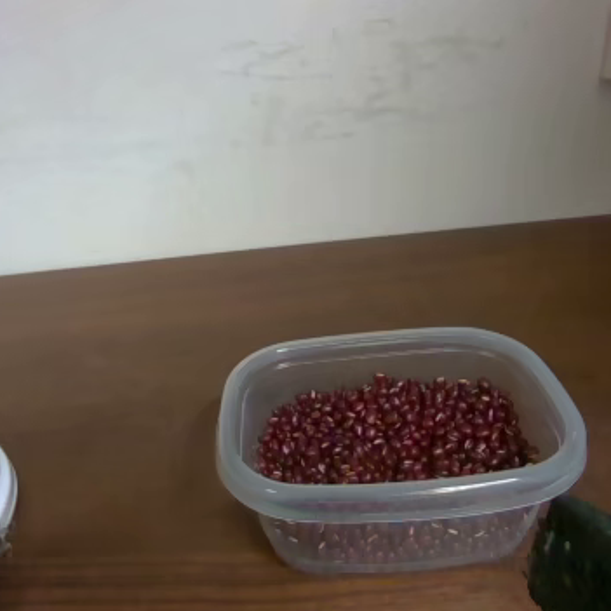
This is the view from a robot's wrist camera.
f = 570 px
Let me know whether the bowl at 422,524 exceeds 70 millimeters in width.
yes

